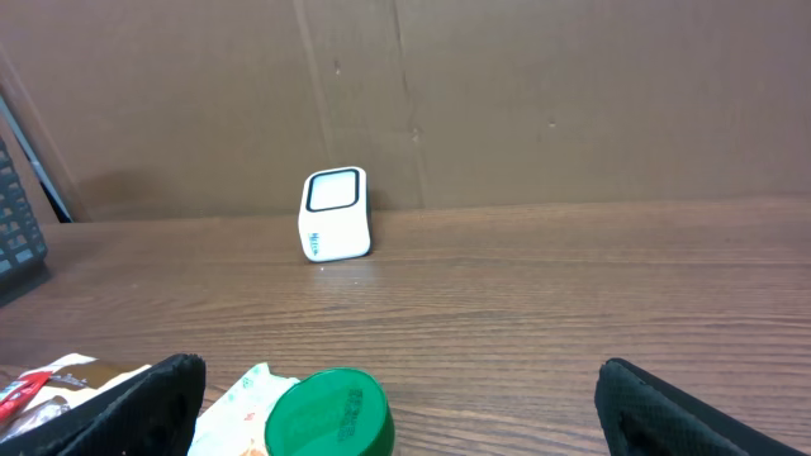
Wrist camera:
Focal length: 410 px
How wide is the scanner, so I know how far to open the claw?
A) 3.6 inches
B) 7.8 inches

A)

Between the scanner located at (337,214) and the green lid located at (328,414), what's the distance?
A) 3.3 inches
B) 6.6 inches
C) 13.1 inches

C)

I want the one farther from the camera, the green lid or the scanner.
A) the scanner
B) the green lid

A)

